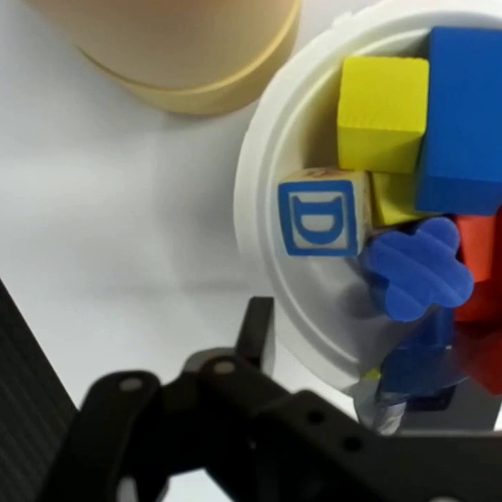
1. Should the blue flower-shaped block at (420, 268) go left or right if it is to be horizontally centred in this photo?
left
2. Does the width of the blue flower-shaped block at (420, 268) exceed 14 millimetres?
Yes.
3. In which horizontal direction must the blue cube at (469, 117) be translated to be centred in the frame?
left
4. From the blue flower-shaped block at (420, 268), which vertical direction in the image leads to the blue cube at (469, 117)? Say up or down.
up
